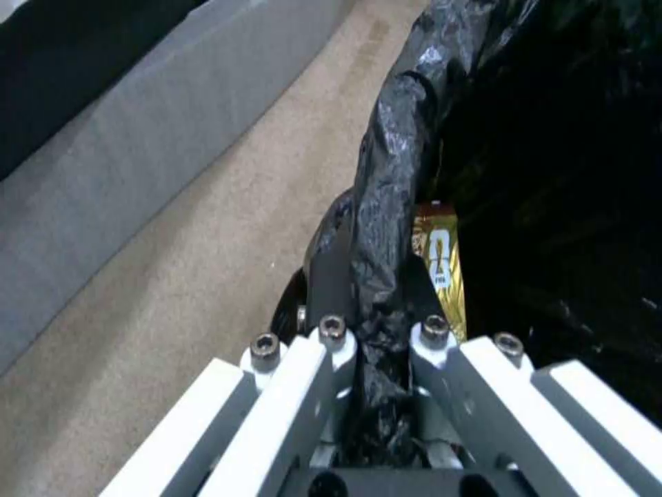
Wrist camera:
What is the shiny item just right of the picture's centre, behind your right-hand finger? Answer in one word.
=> Wrapper
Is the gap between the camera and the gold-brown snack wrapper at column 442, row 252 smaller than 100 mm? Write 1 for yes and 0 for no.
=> 0
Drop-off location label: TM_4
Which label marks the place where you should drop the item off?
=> TM_4
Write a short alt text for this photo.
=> A robot gripper holds the edge of a black plastic bag with a gold wrapper inside it.
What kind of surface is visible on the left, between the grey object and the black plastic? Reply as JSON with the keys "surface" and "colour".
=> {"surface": "floor", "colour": "beige"}
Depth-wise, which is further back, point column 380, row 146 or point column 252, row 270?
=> point column 252, row 270
